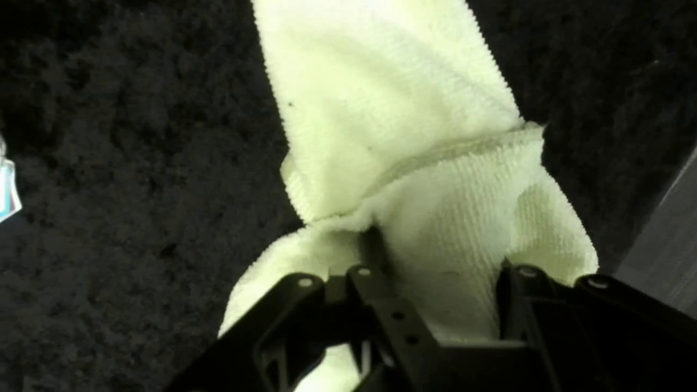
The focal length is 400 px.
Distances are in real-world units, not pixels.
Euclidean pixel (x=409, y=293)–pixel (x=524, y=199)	2.0 inches
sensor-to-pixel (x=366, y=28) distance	5.2 inches
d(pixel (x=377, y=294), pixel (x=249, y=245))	3.8 inches
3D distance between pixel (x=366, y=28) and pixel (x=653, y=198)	6.3 inches
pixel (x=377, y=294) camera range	4.4 inches
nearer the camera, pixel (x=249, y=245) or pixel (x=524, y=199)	Pixel (x=524, y=199)
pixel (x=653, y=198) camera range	7.5 inches
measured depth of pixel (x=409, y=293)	5.5 inches
